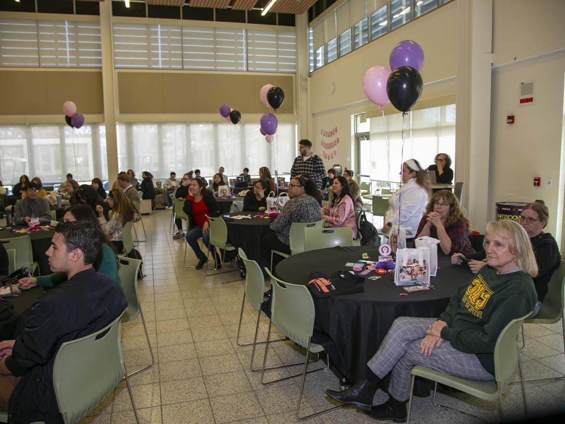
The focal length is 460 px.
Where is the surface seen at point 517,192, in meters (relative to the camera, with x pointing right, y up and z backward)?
(3.60, 0.30, -7.03)

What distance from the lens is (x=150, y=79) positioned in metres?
14.4

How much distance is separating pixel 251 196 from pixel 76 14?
10921mm

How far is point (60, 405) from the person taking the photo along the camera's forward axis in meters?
2.02

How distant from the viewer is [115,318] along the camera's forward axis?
238cm

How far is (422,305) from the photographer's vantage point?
2.69 m

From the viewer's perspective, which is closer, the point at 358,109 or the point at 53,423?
the point at 53,423

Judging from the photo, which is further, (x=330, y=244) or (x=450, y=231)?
(x=330, y=244)

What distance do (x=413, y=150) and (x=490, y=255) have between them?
826 cm

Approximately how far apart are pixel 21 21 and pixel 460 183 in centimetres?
1345

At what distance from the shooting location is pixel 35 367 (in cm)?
212

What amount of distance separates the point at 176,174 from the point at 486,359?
1400 centimetres

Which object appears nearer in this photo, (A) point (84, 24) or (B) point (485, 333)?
(B) point (485, 333)

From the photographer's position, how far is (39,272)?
5.01 meters

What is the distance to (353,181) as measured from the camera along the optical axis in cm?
631

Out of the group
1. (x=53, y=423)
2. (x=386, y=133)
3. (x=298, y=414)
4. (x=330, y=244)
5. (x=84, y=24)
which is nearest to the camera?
(x=53, y=423)

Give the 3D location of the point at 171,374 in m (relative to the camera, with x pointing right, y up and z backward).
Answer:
(-0.83, -1.21, -3.39)

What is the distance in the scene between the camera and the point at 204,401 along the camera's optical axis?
3.00m

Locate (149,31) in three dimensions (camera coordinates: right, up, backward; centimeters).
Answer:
(-421, 569, -1438)

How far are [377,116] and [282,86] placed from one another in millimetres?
5064

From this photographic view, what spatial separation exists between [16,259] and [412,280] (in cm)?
370

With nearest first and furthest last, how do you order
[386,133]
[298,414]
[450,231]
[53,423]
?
[53,423], [298,414], [450,231], [386,133]

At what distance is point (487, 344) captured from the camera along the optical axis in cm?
224
